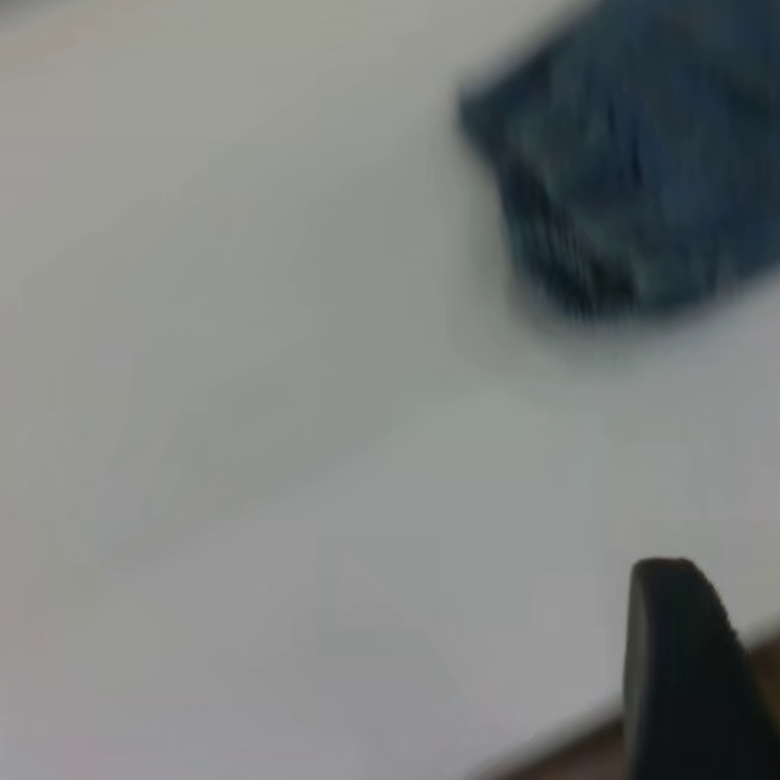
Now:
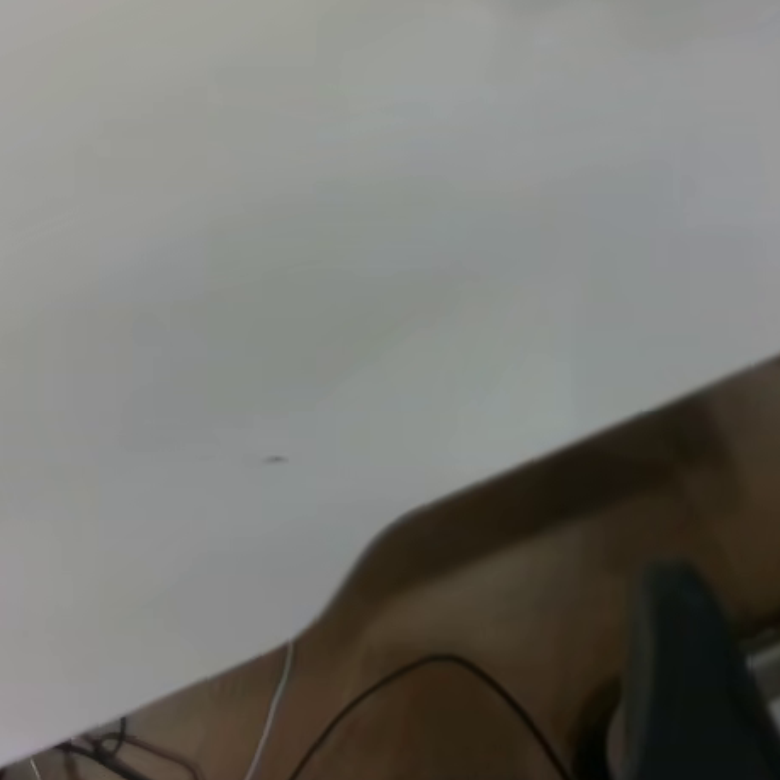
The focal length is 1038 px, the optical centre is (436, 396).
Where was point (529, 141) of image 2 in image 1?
[538, 512]
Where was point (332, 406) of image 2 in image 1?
[408, 746]
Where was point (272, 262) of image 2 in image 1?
[352, 630]
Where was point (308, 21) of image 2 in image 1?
[363, 435]
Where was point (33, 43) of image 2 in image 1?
[160, 475]
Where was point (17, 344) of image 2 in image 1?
[163, 718]
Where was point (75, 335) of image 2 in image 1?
[206, 706]
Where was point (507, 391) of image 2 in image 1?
[544, 720]
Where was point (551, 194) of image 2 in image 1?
[560, 552]
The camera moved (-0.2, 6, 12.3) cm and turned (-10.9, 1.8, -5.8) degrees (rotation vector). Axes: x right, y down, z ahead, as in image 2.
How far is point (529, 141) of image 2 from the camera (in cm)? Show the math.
In image 1: (538, 512)
Lens distortion: small
Without the rotation = (538, 512) rotated by (10.9, -1.8, 5.8) degrees = (503, 322)
Shift in y = 322 - 141 = 181 px
Pixels from centre = 322 - 396 = -74 px
Depth = (focal length * move down - pixels from centre * move ahead) / shift = (1038 * 6 - (-74) * 12.3) / 181 = (6228 - (-910.2)) / 181 = 7138.2 / 181 = 39.4 cm
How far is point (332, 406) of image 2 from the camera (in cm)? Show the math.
In image 1: (408, 746)
Lens distortion: small
Without the rotation = (408, 746) rotated by (10.9, -1.8, 5.8) degrees = (353, 532)
Shift in y = 532 - 406 = 126 px
Pixels from centre = 532 - 396 = 136 px
Depth = (focal length * move down - pixels from centre * move ahead) / shift = (1038 * 6 - 136 * 12.3) / 126 = (6228 - 1672.8) / 126 = 4555.2 / 126 = 36.2 cm
